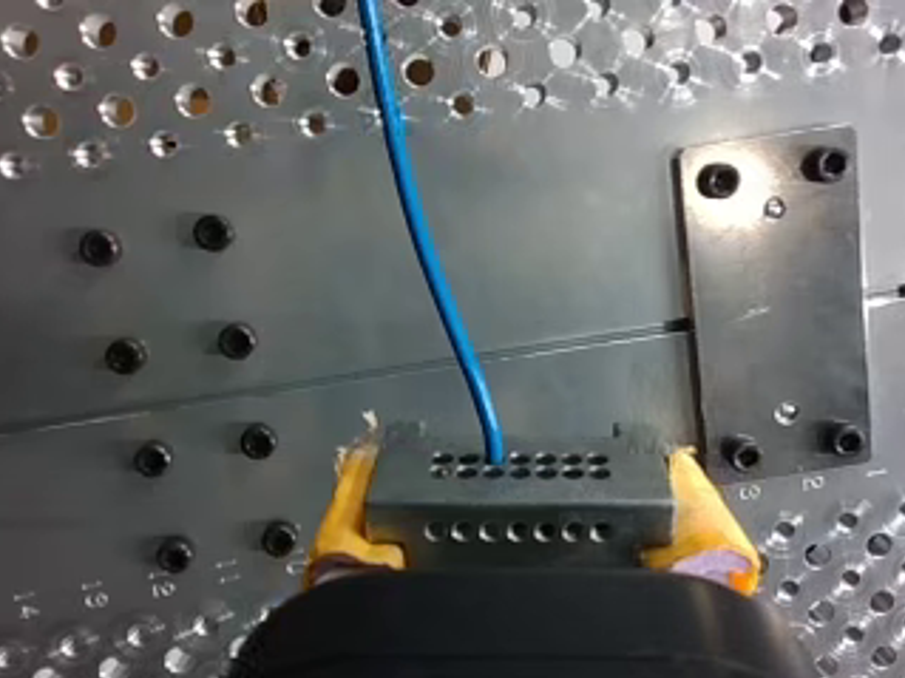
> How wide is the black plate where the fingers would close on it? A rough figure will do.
Measured across, the black plate comes to 51 mm.
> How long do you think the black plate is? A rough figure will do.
Physically, the black plate is about 99 mm in length.
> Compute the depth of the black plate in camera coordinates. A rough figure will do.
The black plate sits 248 mm from the camera.
